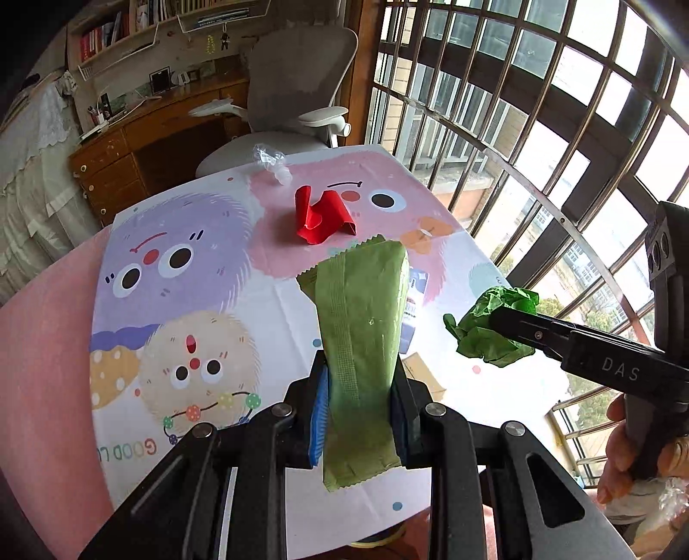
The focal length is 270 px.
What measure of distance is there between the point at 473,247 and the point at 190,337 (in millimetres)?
456

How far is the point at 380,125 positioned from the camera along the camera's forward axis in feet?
3.466

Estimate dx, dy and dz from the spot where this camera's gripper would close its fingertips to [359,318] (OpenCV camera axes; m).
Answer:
(0.002, -0.026, -0.032)

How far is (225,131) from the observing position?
3.354 feet

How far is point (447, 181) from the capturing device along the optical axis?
167.1cm

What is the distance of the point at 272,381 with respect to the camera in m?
0.276

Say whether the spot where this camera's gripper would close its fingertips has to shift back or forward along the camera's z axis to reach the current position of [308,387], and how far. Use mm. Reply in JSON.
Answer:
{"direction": "back", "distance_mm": 41}

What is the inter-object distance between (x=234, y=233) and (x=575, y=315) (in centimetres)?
74.5

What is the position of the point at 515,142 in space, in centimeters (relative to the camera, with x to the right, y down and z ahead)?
(42.6, -40.7, 52.3)

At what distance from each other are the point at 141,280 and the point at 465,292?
1.681 ft

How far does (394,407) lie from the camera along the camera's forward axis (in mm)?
89

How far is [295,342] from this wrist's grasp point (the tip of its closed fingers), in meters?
0.189

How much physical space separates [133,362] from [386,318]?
14.22 inches

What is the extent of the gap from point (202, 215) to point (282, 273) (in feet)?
0.722

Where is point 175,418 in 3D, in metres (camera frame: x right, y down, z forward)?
(-0.211, 0.144, 0.234)

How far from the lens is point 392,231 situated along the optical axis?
1.377ft

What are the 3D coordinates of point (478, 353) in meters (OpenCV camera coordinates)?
(0.087, 0.041, 0.172)

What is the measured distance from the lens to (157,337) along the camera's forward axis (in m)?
0.283

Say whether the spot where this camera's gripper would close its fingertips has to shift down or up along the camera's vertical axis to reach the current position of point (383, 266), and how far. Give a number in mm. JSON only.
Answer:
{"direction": "up", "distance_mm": 46}

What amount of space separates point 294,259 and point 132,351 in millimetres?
278

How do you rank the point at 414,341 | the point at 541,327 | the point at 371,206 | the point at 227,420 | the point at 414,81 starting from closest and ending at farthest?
1. the point at 541,327
2. the point at 227,420
3. the point at 414,341
4. the point at 371,206
5. the point at 414,81

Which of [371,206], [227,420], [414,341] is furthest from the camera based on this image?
[371,206]

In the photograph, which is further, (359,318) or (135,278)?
(135,278)

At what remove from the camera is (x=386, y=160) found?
1.812 ft

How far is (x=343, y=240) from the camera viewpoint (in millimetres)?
398

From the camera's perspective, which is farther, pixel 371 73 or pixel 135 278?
pixel 371 73

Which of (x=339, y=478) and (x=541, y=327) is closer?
(x=339, y=478)
